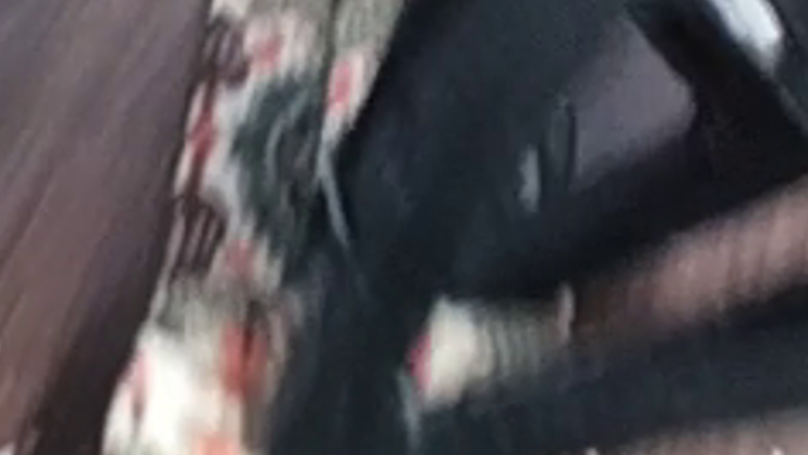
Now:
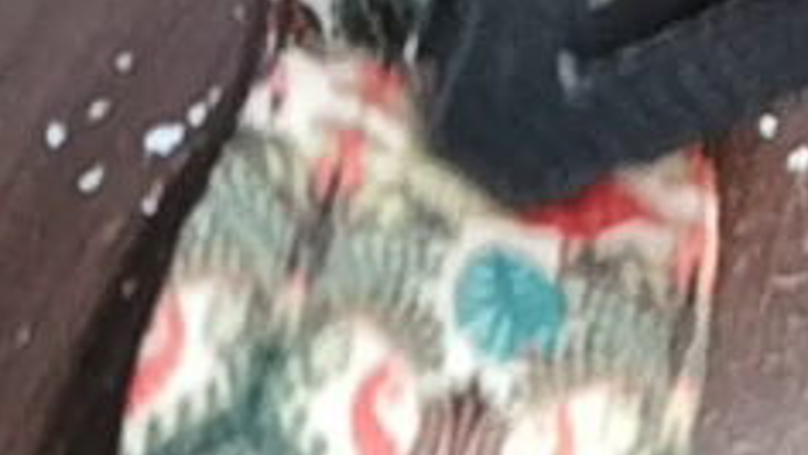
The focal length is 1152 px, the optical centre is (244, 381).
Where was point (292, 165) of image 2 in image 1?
moved
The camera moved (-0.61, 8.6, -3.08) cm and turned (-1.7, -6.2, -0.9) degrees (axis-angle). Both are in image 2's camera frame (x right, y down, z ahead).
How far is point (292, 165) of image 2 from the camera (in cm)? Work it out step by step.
Same point in image 1: it moved, so can't triangulate
Depth by eye ≈ 11.4 cm
